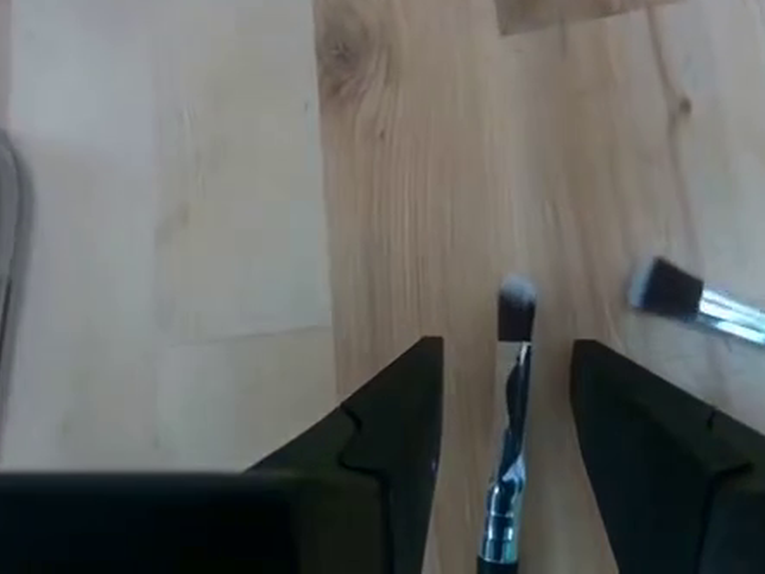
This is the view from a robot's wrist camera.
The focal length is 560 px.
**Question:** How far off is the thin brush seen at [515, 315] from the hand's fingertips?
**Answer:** About 0.4 in

